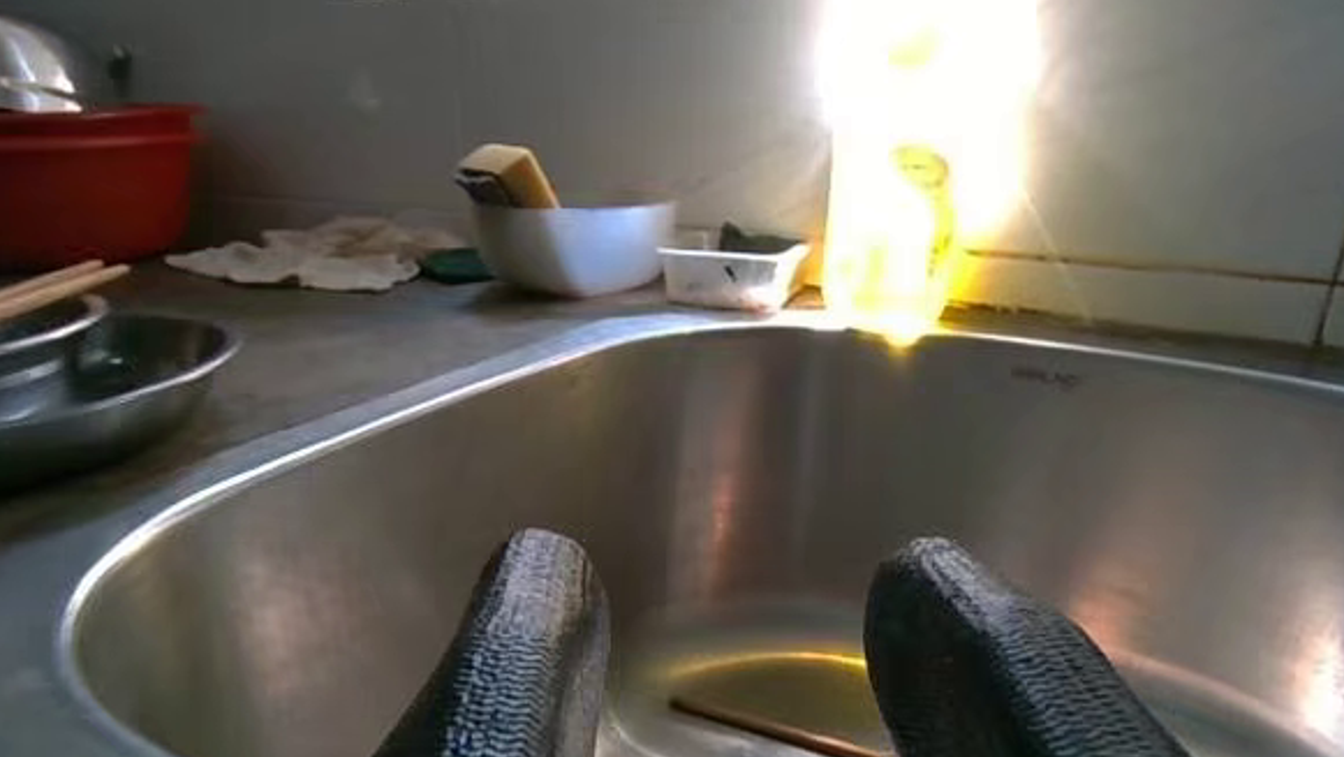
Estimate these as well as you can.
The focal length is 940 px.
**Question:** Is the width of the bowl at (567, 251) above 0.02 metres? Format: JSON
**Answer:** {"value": true}

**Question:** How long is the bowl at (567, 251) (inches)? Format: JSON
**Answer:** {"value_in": 4.2}

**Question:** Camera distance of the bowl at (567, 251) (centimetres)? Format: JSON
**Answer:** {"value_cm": 54.4}

